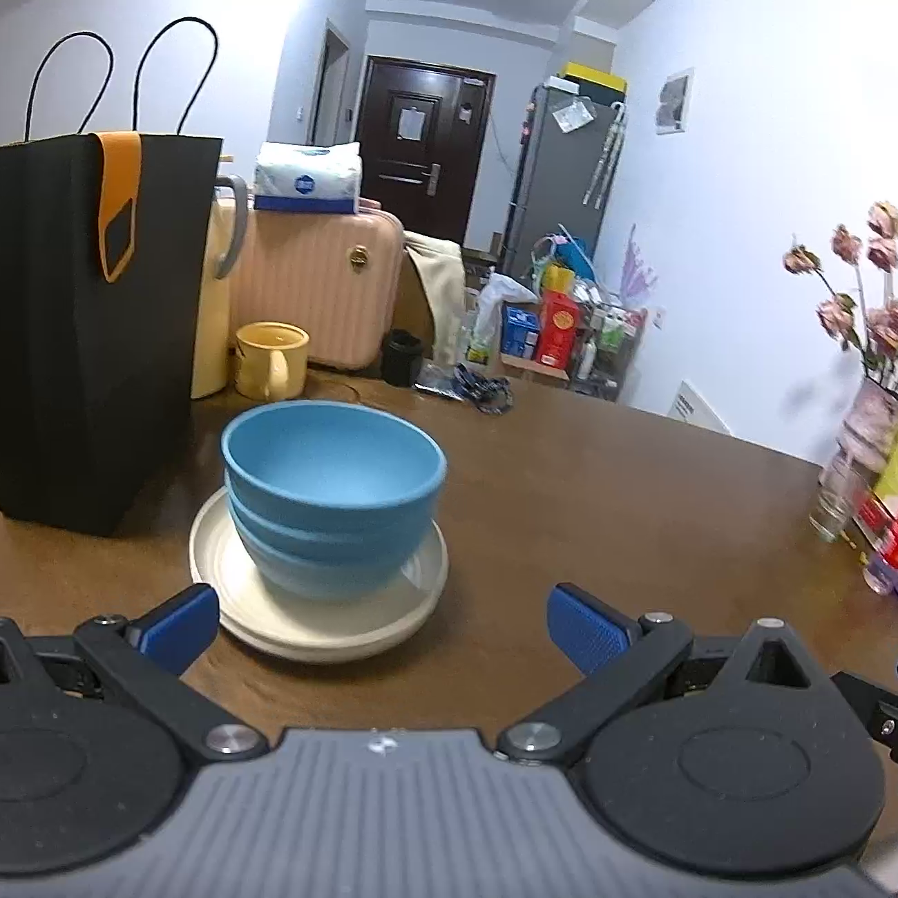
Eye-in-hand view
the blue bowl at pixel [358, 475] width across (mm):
139
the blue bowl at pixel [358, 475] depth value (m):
0.425
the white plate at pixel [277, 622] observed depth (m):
0.365
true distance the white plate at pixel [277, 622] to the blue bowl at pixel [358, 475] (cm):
13.6
